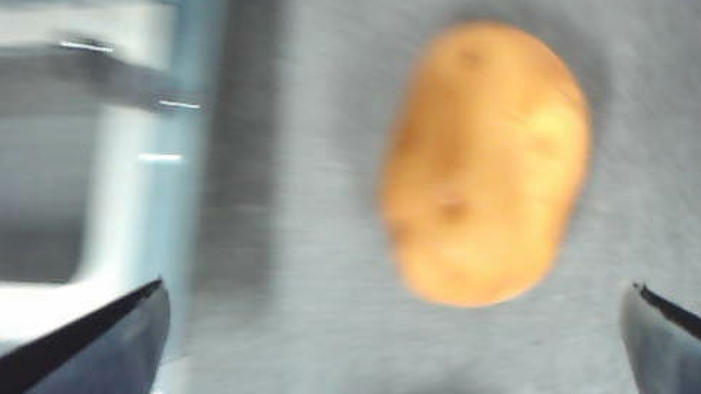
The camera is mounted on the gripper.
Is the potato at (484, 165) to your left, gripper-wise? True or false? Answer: false
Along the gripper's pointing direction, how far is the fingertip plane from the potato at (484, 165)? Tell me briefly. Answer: Approximately 6.8 cm.
